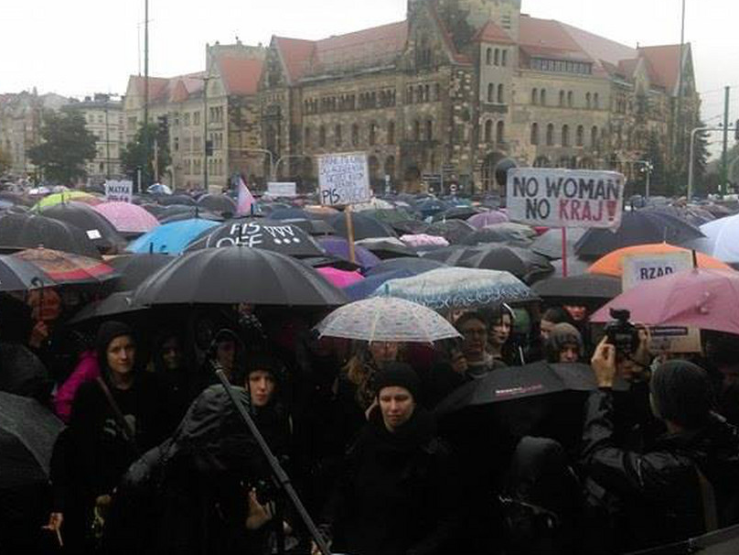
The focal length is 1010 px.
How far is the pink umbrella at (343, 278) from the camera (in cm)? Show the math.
Opposite edges: (316, 270), (364, 278)
Actual span ≈ 41.9 cm
Span in the image = √((364 - 316)² + (278 - 270)²) = 49 px
Depth = focal length · actual span / span in the image = 1010 · 41.9 / 49 = 863.7 cm
